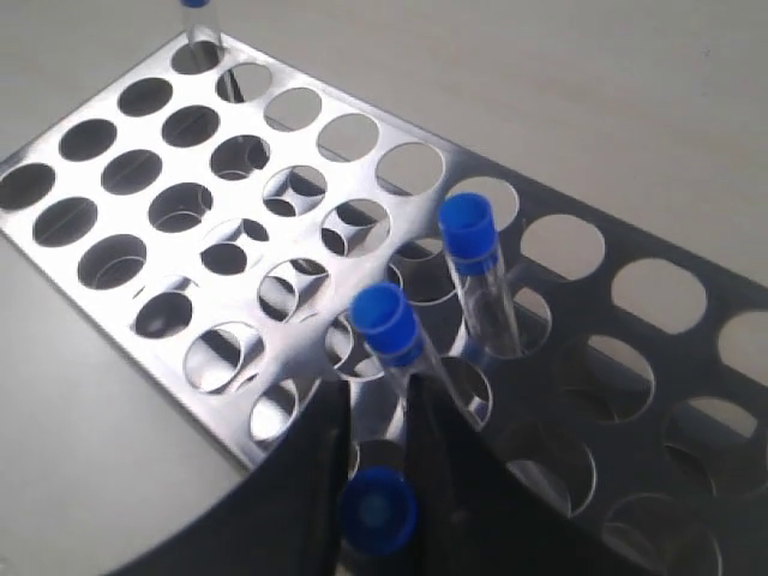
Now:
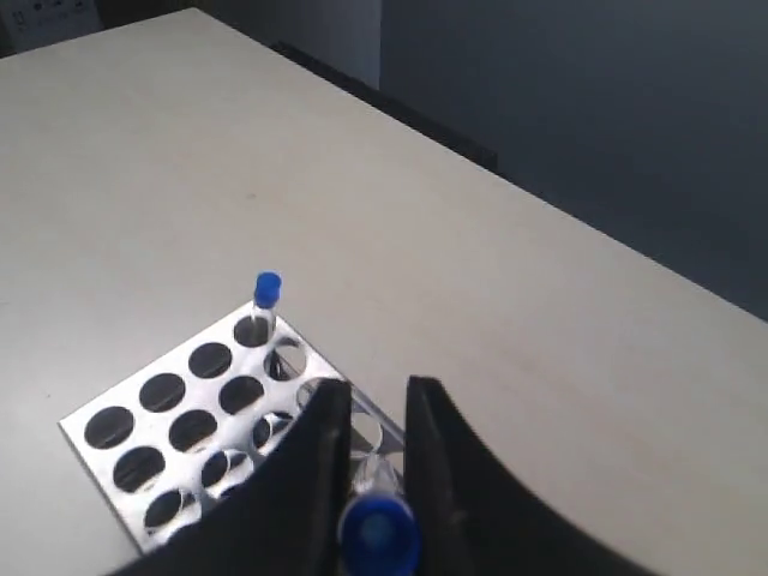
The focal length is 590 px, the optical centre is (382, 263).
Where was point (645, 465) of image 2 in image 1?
[750, 169]
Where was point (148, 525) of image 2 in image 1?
[88, 282]
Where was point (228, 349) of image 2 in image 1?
[170, 84]
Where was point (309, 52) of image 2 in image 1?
out of view
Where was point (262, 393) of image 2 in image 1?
[220, 122]
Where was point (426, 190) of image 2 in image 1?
out of view
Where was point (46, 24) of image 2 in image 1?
out of view
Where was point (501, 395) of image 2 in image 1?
[550, 130]
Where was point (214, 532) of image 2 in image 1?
on the gripper
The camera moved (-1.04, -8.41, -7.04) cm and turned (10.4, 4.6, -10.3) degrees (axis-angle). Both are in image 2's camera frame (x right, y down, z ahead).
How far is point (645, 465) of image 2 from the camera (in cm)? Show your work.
In image 1: (750, 169)
Lens distortion: small
Without the rotation = (750, 169) rotated by (-10.4, -4.6, 10.3) degrees = (687, 338)
Shift in y = 338 - 465 = -127 px
Pixels from centre = 338 - 263 = 75 px
Depth = (focal length * move down - pixels from centre * move ahead) / shift = (590 * (-8.41) - 75 * (-7.04)) / (-127) = (-4961.9 - (-528)) / (-127) = -4433.9 / (-127) = 34.9 cm
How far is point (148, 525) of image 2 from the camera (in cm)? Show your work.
In image 1: (88, 282)
Lens distortion: small
Without the rotation = (88, 282) rotated by (-10.4, -4.6, 10.3) degrees = (13, 333)
Shift in y = 333 - 525 = -192 px
Pixels from centre = 333 - 263 = 70 px
Depth = (focal length * move down - pixels from centre * move ahead) / shift = (590 * (-8.41) - 70 * (-7.04)) / (-192) = (-4961.9 - (-492.8)) / (-192) = -4469.1 / (-192) = 23.3 cm
